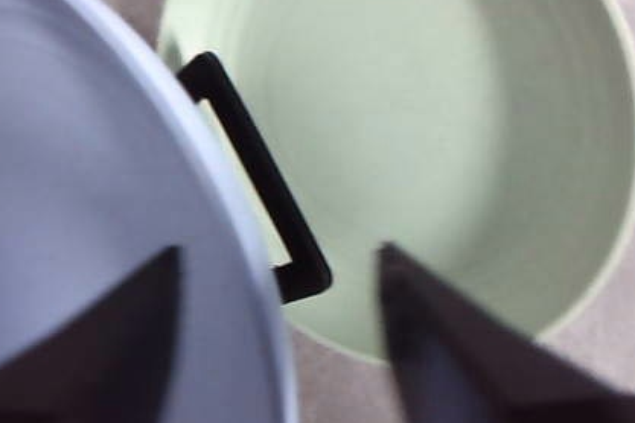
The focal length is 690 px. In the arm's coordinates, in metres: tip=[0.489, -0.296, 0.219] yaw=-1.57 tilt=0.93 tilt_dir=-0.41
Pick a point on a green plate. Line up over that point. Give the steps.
Green plate: at (418, 35)
Spot straight below the gripper: (249, 309)
Gap right in the picture ≈ 0.094 m
Gap up in the picture ≈ 0.124 m
Picture right, in the arm's axes = (cos(yaw), sin(yaw)) = (cos(-1.57), sin(-1.57)) = (0.001, -1.000)
Picture up, in the arm's axes = (-sin(yaw), cos(yaw)) = (1.000, 0.001)
Move = gap right * picture right + gap up * picture up = 0.094 * (0.001, -1.000) + 0.124 * (1.000, 0.001) = (0.124, -0.094) m
Goal = tip + move = (0.489, -0.296) + (0.124, -0.094) = (0.613, -0.390) m
Length of the move = sqrt(0.124^2 + (-0.094)^2) = 0.156 m
Lined up already (within 0.02 m)? 0.156 >= 0.02, so no
